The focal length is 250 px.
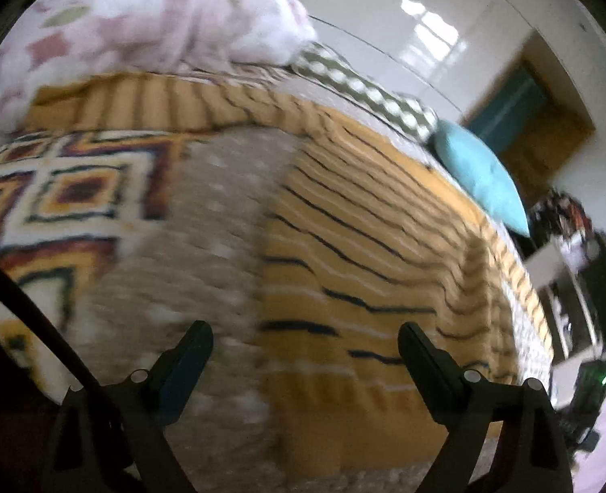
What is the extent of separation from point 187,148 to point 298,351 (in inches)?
8.28

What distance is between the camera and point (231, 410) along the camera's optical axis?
0.10 m

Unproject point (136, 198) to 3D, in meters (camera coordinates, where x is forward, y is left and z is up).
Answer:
(0.159, 0.128, 0.039)

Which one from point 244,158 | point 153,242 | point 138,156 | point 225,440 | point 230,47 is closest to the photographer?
point 225,440

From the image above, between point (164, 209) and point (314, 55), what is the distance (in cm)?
57.6

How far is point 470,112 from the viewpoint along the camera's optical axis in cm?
212.7

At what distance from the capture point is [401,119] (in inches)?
21.32

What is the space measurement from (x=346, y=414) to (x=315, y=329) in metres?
0.05

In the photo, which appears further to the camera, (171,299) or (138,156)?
(138,156)

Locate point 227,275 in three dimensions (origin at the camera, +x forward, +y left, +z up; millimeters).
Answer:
(146, 46, -17)

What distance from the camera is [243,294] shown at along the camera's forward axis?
0.14 m

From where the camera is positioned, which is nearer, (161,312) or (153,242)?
(161,312)

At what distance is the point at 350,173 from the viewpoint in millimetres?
288

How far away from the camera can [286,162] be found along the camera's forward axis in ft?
0.85

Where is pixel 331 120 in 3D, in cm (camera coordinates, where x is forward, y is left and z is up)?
(35.0, -4.4, 19.6)

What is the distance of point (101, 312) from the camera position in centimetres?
9.3

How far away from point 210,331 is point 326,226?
13.0 cm

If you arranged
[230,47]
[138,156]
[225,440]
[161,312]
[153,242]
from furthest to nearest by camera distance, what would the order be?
[230,47] > [138,156] > [153,242] > [161,312] > [225,440]

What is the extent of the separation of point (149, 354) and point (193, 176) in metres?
0.15

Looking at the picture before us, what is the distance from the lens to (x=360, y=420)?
107 mm

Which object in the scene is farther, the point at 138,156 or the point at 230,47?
the point at 230,47

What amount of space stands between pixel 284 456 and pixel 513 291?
56.2cm

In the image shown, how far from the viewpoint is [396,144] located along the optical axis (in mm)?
522
